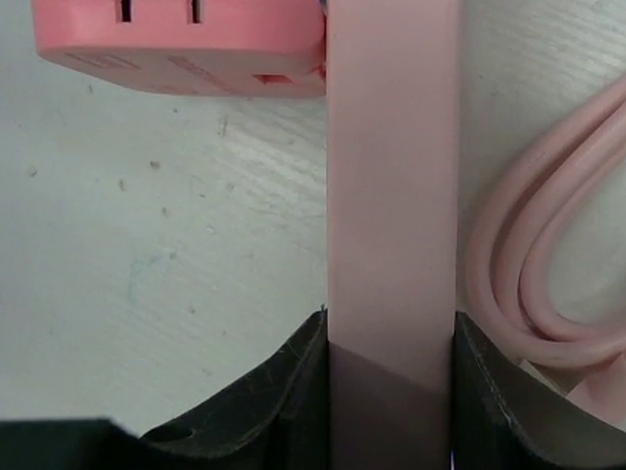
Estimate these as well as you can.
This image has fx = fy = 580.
To get the pink plug to the horizontal middle of the wrist-camera image, which way does it need to be moved sideways?
A) right B) left

A) right

is the strip too far away for the fingertips if they can only reach 0.1 metres?
A) Yes B) No

B) No

Considering only the vertical axis of the image, is the pink plug down or up from the strip?
A) up B) down

A) up

